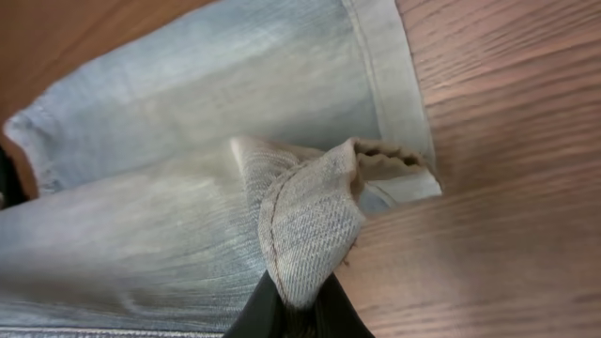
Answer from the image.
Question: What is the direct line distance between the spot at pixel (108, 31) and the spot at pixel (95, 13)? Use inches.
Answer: Best guess: 1.2 inches.

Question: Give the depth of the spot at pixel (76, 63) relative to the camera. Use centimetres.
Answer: About 38.5 centimetres.

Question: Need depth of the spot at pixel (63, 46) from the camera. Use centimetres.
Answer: Around 38.9 centimetres.

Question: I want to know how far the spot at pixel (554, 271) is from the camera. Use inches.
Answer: That's 8.2 inches.

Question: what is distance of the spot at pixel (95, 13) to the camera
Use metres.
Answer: Somewhere near 0.355 metres.

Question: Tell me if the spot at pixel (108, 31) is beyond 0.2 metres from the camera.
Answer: yep

